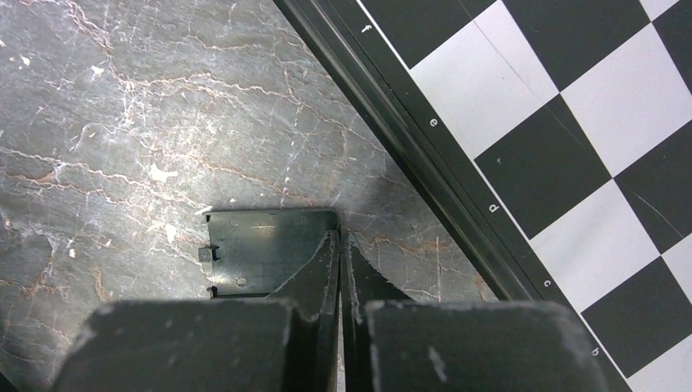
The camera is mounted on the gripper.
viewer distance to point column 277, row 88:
0.143 m
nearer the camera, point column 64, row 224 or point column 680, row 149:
point column 680, row 149
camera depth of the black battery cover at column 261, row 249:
0.153 m
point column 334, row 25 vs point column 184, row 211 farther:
point column 184, row 211
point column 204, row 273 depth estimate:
0.154 m
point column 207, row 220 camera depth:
0.150 m
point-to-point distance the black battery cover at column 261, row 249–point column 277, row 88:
0.068 m
